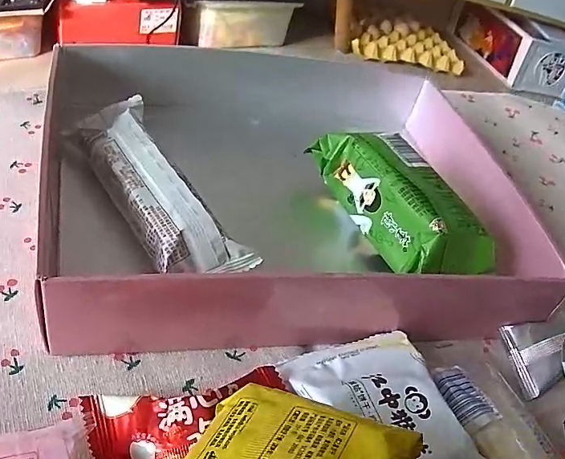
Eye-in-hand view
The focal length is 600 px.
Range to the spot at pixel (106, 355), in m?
0.23 m
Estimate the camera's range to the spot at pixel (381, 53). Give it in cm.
131 cm
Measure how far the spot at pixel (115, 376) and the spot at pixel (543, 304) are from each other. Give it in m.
0.21 m
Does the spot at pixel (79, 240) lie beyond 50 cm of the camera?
nope
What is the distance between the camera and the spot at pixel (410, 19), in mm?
1461 mm
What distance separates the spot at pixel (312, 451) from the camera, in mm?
137 mm
